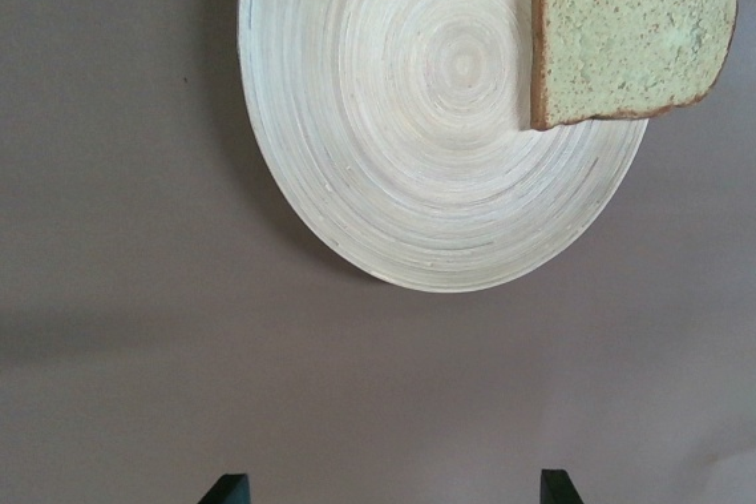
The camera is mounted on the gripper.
[request] Which sideways direction should the gripper take to stay clear of the plate at (388, 71)?
[reply] right
[request] Which horizontal direction in the frame should the gripper slide to line up with the bread?
[reply] right
[request] Is it true that advancing the gripper 350 mm would make its fingertips undershoot the plate at (388, 71)? Reply YES or NO.
[reply] NO
[request] If the gripper has to avoid the bread, which way should it move vertically in the image, up or down?
[reply] down
